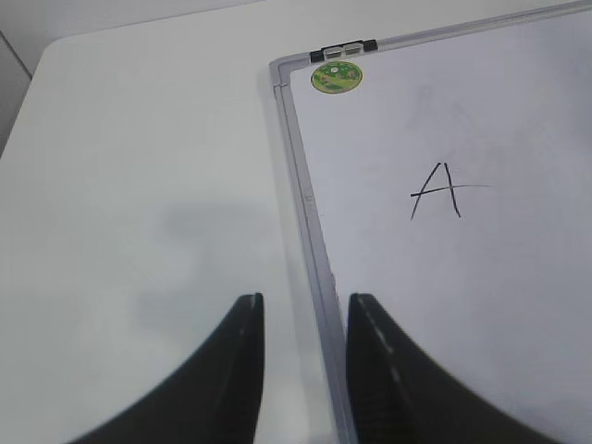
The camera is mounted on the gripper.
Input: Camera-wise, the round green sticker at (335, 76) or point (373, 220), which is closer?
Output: Point (373, 220).
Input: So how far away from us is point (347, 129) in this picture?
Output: 44.2cm.
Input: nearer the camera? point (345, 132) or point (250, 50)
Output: Point (345, 132).
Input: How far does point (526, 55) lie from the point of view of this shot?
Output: 47.9cm.
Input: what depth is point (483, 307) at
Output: 31.9cm.
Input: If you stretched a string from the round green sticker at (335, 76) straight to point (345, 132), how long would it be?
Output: 8.9cm.
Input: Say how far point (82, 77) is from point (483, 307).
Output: 50.4cm.
